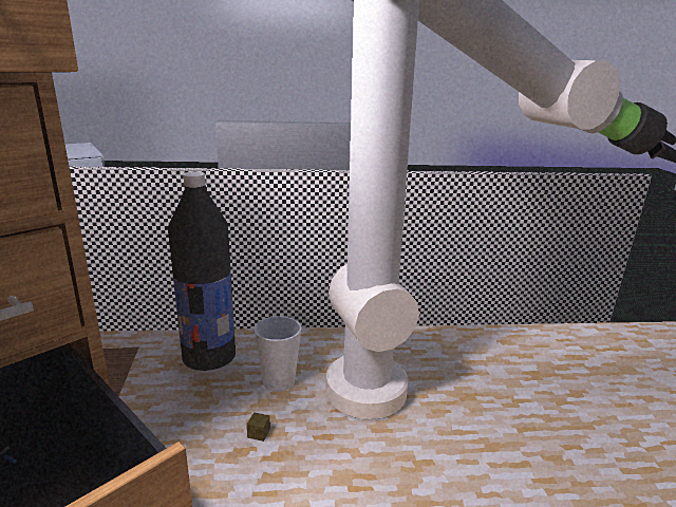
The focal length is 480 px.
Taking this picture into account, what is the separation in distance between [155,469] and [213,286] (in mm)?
340

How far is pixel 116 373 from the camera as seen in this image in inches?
29.89

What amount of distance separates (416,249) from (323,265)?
24.2 centimetres

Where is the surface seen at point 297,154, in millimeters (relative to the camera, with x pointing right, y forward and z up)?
(-162, 1913, 394)

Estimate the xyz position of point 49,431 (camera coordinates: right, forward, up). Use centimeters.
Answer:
(-37.1, 61.7, -22.9)

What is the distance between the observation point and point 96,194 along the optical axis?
3.642 feet

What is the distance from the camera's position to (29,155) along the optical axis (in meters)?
0.479

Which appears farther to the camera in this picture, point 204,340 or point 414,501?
point 204,340

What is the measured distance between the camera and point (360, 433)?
2.152 feet

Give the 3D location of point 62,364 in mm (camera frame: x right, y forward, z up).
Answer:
(-361, 630, -146)

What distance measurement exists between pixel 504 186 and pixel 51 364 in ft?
3.321

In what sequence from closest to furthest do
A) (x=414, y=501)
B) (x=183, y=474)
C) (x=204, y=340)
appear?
(x=183, y=474) < (x=414, y=501) < (x=204, y=340)

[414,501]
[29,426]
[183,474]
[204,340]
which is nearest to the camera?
[183,474]

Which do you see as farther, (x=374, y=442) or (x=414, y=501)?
(x=374, y=442)

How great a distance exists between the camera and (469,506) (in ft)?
1.819

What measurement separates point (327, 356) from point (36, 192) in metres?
0.500

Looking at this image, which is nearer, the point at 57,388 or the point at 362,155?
the point at 362,155

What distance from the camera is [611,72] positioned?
670 millimetres

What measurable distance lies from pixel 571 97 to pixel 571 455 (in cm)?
48.2

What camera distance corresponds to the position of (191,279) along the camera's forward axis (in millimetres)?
711

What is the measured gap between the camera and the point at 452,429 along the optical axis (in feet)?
2.194

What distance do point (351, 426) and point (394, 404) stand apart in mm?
69

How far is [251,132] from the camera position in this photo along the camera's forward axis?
186.5 cm
